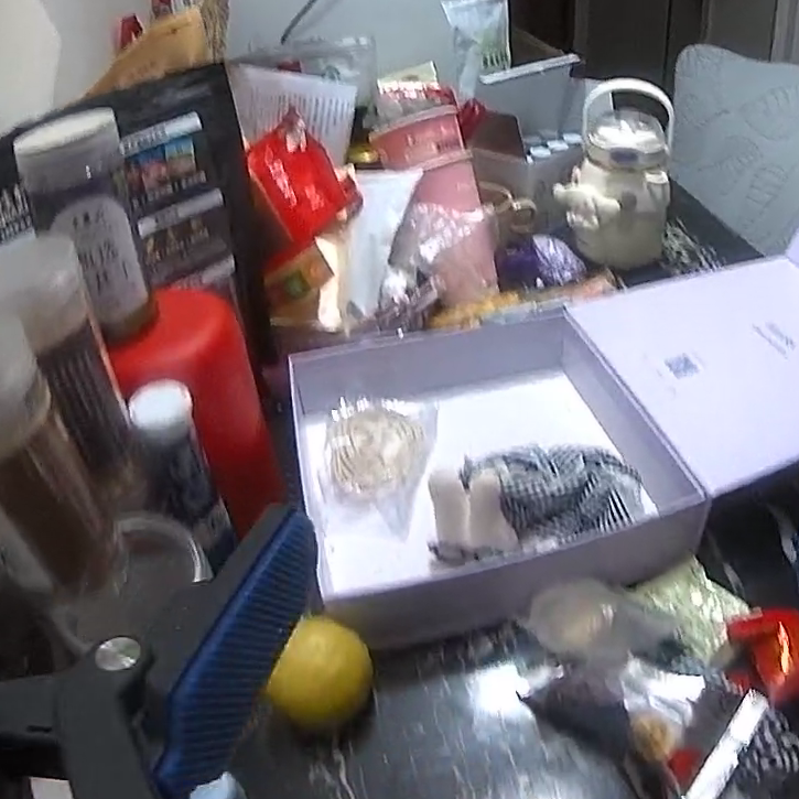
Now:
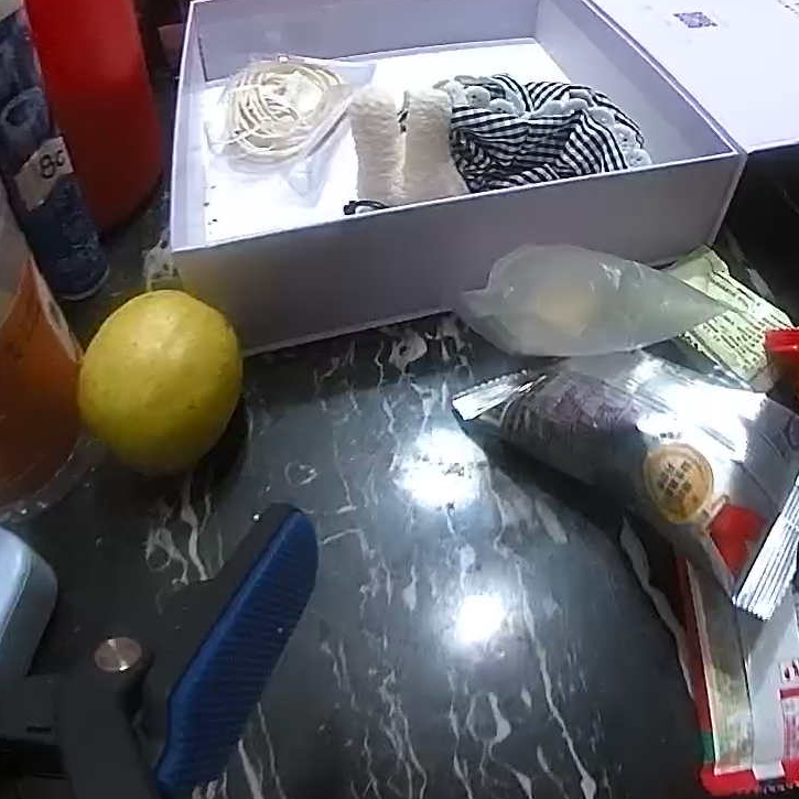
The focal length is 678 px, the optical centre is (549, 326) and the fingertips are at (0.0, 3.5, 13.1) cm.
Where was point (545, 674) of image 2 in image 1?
out of view
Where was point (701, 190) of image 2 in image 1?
[680, 524]
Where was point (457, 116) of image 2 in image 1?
[504, 488]
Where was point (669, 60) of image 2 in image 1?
[659, 413]
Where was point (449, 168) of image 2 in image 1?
[501, 522]
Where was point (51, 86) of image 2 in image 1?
[209, 460]
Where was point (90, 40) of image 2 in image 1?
[232, 422]
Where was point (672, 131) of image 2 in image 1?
[662, 473]
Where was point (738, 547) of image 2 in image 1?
[686, 772]
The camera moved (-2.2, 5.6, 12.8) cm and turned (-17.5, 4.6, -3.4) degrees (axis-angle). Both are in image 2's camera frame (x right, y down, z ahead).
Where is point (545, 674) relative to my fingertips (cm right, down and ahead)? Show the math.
In image 1: out of view, so can't triangulate
Depth ≈ 18.4 cm
Right of the camera ≈ -0.1 cm
Down from the camera ≈ 10.4 cm
Offset = (right, down, depth) - fingertips = (-0.1, 10.4, 18.4) - (0.0, 3.5, 13.1) = (-0.1, 6.9, 5.3) cm
Would the fingertips close on that exact spot? no
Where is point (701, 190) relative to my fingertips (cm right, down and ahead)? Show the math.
In image 1: (680, 524)
Lens distortion: too large to triangulate
Depth ≈ 27.4 cm
Right of the camera ≈ 6.3 cm
Down from the camera ≈ -5.7 cm
Offset = (right, down, depth) - fingertips = (6.3, -5.7, 27.4) - (0.0, 3.5, 13.1) = (6.3, -9.2, 14.3) cm
Would the fingertips close on that exact spot? no
